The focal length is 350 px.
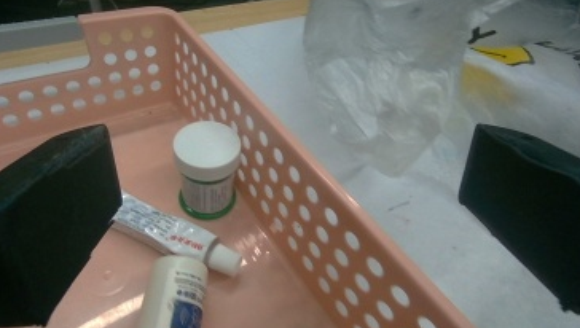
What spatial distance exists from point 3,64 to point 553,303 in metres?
0.485

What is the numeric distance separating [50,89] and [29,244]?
0.231 meters

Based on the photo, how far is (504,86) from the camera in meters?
0.391

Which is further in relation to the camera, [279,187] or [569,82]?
[569,82]

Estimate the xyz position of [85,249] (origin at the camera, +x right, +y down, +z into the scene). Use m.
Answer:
(-0.042, 0.018, 0.070)

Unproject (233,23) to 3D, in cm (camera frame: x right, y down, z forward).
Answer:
(-7.2, -18.0, 43.4)

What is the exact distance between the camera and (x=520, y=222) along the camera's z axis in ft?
0.245

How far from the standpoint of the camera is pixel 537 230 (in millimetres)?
71

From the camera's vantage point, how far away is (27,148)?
242 millimetres

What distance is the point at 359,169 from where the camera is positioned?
0.289 metres

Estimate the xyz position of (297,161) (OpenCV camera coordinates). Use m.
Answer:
(0.003, -0.001, 0.177)

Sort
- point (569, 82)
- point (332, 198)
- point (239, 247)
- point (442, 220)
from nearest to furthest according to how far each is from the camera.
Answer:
point (332, 198)
point (239, 247)
point (442, 220)
point (569, 82)

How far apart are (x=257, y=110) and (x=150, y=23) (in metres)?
0.127

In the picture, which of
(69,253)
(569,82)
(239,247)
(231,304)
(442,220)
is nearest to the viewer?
(69,253)

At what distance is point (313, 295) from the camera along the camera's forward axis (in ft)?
0.673

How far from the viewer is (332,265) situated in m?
0.180

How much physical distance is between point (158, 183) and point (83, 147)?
0.182 m

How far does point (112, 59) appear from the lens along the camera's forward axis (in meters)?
0.249

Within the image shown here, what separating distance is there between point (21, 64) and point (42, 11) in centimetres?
147.6

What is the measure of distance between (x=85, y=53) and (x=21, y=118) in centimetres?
13.0

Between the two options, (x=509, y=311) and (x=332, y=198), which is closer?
(x=332, y=198)

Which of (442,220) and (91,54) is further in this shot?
(442,220)

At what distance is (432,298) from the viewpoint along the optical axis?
134 mm
